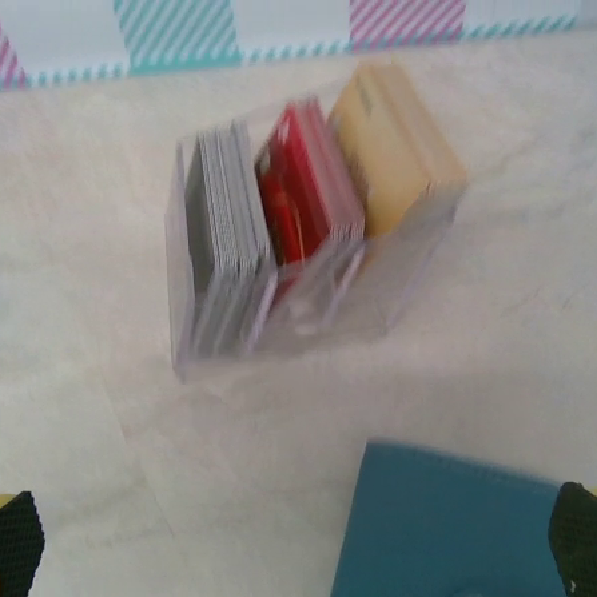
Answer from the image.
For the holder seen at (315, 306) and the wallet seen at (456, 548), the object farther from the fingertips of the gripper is the holder.
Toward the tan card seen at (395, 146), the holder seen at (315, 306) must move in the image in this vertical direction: up.
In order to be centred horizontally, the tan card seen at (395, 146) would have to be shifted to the left.
